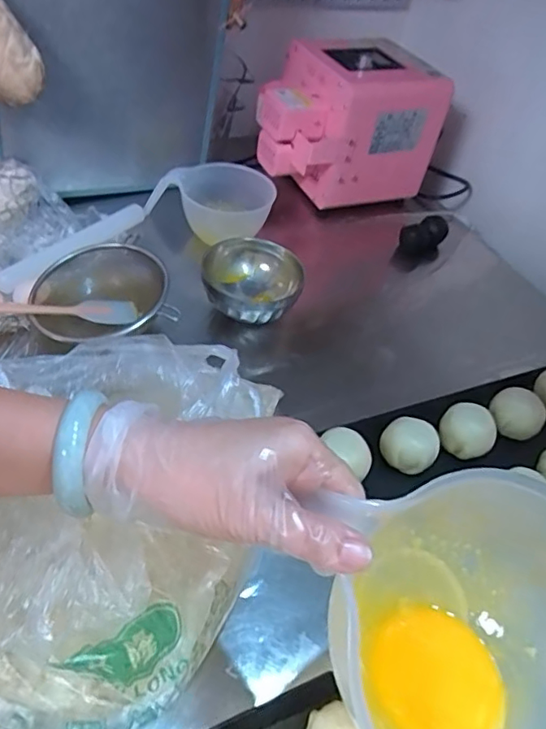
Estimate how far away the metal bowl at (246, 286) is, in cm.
63.9
